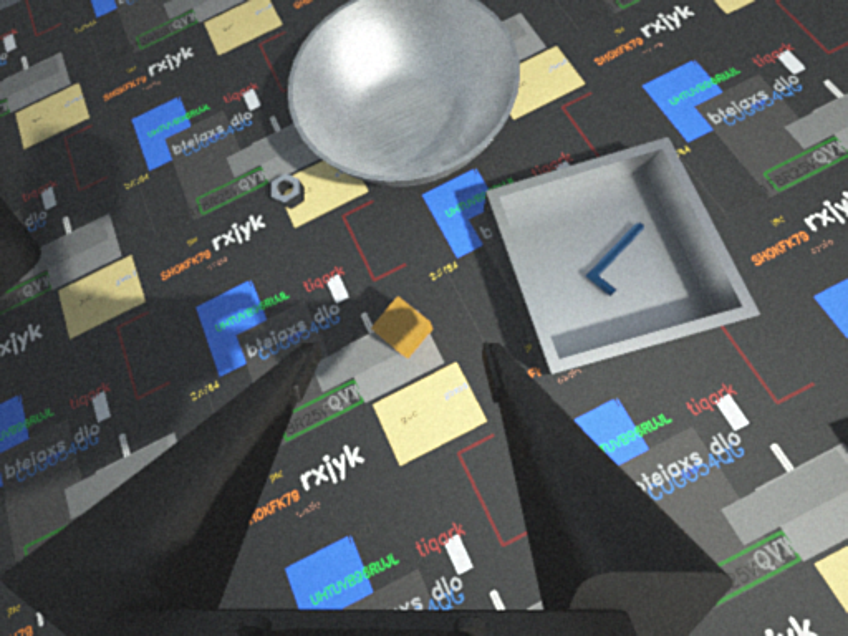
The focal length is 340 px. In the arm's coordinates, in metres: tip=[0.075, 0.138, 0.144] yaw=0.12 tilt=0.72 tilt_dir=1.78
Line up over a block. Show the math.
Block: pixel (403, 327)
Spot straight below the gripper: (417, 361)
Error right in the image ≈ -0.006 m
Error up in the image ≈ 0.018 m
Image right, in the arm's axes = (cos(yaw), sin(yaw)) = (cos(0.12), sin(0.12)) = (0.993, 0.120)
Image up, in the arm's axes = (-sin(yaw), cos(yaw)) = (-0.120, 0.993)
Move = error right * image right + error up * image up = -0.006 * (0.993, 0.120) + 0.018 * (-0.120, 0.993) = (-0.008, 0.017) m
Target = tip + move = (0.075, 0.138) + (-0.008, 0.017) = (0.067, 0.155) m
Distance to move = sqrt((-0.008)^2 + 0.017^2) = 0.019 m
Lined up to begin with (within 0.02 m)? 0.019 < 0.02, so yes
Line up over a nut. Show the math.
Nut: pixel (284, 187)
Spot straight below the gripper: (417, 361)
Error right in the image ≈ -0.095 m
Error up in the image ≈ 0.123 m
Image right, in the arm's axes = (cos(yaw), sin(yaw)) = (cos(0.12), sin(0.12)) = (0.993, 0.120)
Image up, in the arm's axes = (-sin(yaw), cos(yaw)) = (-0.120, 0.993)
Move = error right * image right + error up * image up = -0.095 * (0.993, 0.120) + 0.123 * (-0.120, 0.993) = (-0.109, 0.111) m
Target = tip + move = (0.075, 0.138) + (-0.109, 0.111) = (-0.034, 0.249) m
Distance to move = sqrt((-0.109)^2 + 0.111^2) = 0.156 m
Lined up to begin with (within 0.02 m)? 0.156 >= 0.02, so no
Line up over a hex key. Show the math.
Hex key: pixel (611, 259)
Spot straight below the gripper: (417, 361)
Error right in the image ≈ 0.119 m
Error up in the image ≈ 0.060 m
Image right, in the arm's axes = (cos(yaw), sin(yaw)) = (cos(0.12), sin(0.12)) = (0.993, 0.120)
Image up, in the arm's axes = (-sin(yaw), cos(yaw)) = (-0.120, 0.993)
Move = error right * image right + error up * image up = 0.119 * (0.993, 0.120) + 0.060 * (-0.120, 0.993) = (0.111, 0.074) m
Target = tip + move = (0.075, 0.138) + (0.111, 0.074) = (0.186, 0.212) m
Distance to move = sqrt(0.111^2 + 0.074^2) = 0.133 m
Lined up to begin with (within 0.02 m)? 0.133 >= 0.02, so no
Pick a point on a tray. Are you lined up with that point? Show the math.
Tray: pixel (641, 275)
Spot straight below the gripper: (417, 361)
Error right in the image ≈ 0.138 m
Error up in the image ≈ 0.051 m
Image right, in the arm's axes = (cos(yaw), sin(yaw)) = (cos(0.12), sin(0.12)) = (0.993, 0.120)
Image up, in the arm's axes = (-sin(yaw), cos(yaw)) = (-0.120, 0.993)
Move = error right * image right + error up * image up = 0.138 * (0.993, 0.120) + 0.051 * (-0.120, 0.993) = (0.131, 0.067) m
Target = tip + move = (0.075, 0.138) + (0.131, 0.067) = (0.206, 0.205) m
Distance to move = sqrt(0.131^2 + 0.067^2) = 0.147 m
Lined up (within 0.02 m)? 0.147 >= 0.02, so no
